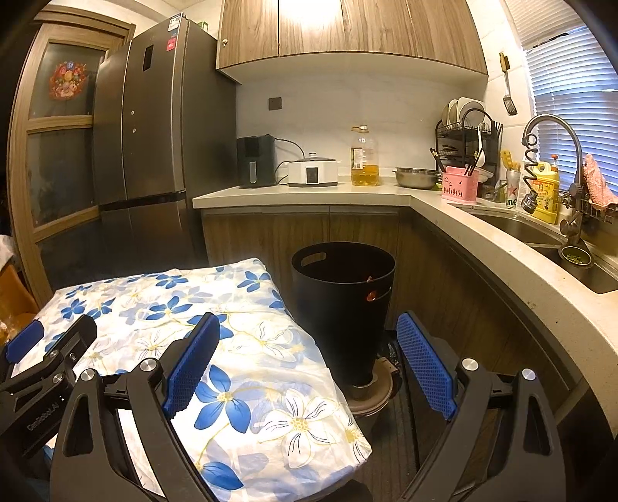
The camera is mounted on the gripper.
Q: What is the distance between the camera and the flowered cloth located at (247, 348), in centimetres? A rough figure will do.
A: 35 centimetres
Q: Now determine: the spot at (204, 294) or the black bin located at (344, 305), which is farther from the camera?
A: The spot at (204, 294)
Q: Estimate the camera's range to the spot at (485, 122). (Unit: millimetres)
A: 844 millimetres
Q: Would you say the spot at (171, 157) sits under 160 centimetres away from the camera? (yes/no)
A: Yes
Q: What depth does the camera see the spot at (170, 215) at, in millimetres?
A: 942 millimetres
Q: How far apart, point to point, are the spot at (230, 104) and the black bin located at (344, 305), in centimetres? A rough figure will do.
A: 145 centimetres
